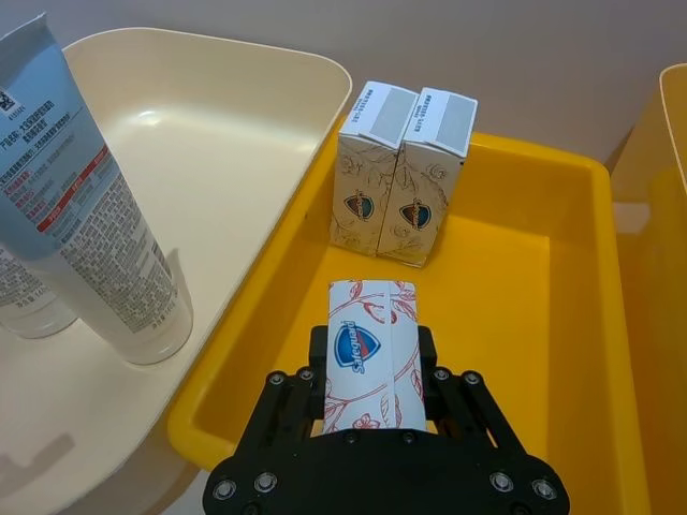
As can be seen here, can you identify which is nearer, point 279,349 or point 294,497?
point 294,497

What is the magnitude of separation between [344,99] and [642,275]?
0.773ft

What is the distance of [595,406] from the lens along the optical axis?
7.32 inches

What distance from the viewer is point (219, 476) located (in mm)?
112

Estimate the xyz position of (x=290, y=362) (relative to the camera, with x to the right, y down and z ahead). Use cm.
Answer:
(-3.3, 6.2, 25.1)

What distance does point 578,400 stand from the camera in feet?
0.669

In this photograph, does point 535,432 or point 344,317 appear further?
point 535,432

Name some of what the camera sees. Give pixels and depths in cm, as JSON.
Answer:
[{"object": "small yellow bin", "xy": [505, 322], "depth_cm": 27.5}, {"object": "small white carton", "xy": [370, 353], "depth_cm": 14.8}]

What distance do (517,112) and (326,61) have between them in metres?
0.156

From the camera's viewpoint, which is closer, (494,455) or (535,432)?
(494,455)

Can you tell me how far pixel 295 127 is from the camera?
388mm

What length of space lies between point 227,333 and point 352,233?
0.129 meters

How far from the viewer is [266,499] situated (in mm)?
106

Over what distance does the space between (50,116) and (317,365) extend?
139mm

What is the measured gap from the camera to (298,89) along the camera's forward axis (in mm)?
363

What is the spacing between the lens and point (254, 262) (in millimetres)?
207

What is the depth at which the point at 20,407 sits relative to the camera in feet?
0.779

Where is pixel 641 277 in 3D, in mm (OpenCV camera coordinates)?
(146, 10, 206)
